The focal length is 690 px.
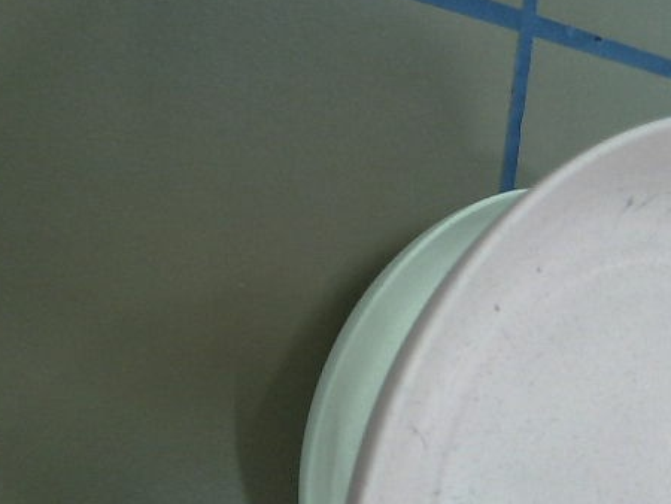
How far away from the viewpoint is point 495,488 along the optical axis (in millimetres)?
198

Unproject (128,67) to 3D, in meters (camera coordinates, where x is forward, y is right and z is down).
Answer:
(0.218, -0.066, -0.059)

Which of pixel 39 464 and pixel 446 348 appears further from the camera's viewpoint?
pixel 39 464

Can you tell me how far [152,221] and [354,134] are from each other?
0.287 ft

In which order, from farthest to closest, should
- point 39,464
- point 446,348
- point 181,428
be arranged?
point 181,428
point 39,464
point 446,348

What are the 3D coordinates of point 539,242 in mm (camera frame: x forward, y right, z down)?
(191, 55, -3)

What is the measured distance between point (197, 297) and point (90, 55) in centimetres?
8.7

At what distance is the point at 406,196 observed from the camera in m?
0.29

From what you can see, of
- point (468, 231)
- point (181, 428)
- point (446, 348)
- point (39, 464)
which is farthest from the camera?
point (468, 231)

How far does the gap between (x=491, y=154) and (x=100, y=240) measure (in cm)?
17.7

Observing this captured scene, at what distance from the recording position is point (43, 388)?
0.21 metres

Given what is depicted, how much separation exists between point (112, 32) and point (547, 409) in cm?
17.4

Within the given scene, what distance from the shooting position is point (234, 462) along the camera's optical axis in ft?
0.83

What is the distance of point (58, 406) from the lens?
8.53 inches

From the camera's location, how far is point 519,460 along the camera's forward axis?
200 millimetres

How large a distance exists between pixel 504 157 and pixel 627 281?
0.12m

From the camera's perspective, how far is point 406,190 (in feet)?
0.94

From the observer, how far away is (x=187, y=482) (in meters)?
0.24

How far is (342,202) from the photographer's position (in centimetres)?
27.0

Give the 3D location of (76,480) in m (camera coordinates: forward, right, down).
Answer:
(0.222, -0.084, 0.075)

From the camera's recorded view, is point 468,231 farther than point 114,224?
Yes

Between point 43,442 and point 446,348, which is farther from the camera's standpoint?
point 43,442

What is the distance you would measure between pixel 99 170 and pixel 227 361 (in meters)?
0.08
